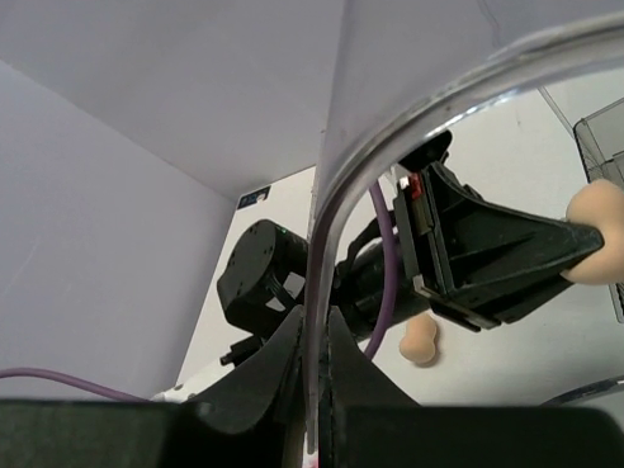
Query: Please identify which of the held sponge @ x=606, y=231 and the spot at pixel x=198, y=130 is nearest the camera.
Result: held sponge @ x=606, y=231
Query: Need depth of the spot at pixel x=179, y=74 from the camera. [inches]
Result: 32.1
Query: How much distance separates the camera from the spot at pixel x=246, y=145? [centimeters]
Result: 94.4
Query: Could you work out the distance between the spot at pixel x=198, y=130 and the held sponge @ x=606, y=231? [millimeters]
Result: 804
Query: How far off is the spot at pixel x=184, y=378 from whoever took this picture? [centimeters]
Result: 92.1
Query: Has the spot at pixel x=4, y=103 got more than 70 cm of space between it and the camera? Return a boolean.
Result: true
